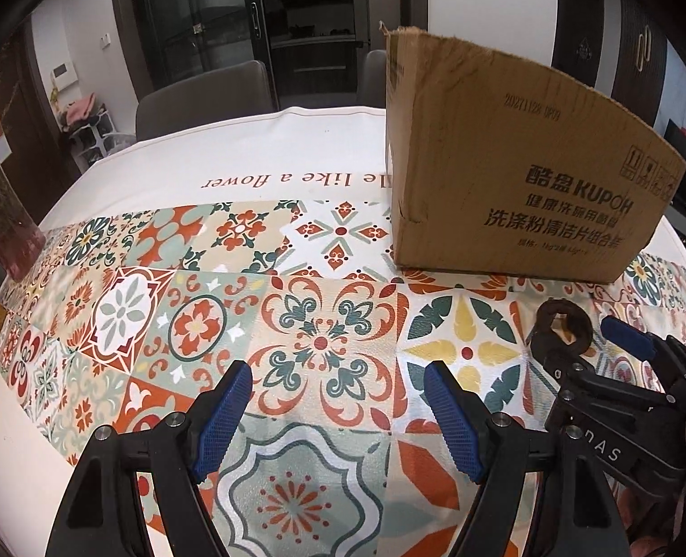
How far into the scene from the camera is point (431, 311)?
0.17 m

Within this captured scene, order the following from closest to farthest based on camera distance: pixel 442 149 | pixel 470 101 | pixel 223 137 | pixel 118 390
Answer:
pixel 470 101
pixel 442 149
pixel 118 390
pixel 223 137

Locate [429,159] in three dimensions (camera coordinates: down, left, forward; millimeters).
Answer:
(-59, -42, 123)

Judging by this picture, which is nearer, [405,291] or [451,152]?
[451,152]

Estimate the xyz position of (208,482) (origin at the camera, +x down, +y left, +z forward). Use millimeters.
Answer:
(115, 76, 112)

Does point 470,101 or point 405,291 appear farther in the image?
point 405,291

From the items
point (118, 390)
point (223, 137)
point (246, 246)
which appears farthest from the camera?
point (223, 137)

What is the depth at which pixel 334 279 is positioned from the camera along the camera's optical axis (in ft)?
0.64

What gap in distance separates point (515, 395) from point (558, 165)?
0.449ft

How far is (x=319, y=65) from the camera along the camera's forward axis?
7.829 ft

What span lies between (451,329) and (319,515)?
136 mm

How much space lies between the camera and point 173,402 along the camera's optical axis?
14.1 centimetres

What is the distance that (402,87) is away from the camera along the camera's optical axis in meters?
0.12

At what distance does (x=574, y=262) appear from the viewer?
6.35 inches

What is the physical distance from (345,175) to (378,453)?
10.10 inches

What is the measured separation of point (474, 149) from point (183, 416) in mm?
163

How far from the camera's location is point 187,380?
151 millimetres

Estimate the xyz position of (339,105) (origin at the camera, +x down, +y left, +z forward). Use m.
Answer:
(-1.713, 0.024, 2.362)

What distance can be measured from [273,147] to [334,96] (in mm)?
2918

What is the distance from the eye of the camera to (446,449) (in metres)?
0.12

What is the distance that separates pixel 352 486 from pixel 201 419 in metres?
0.09

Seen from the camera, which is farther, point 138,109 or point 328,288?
point 138,109

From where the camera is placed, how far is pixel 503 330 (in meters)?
0.16
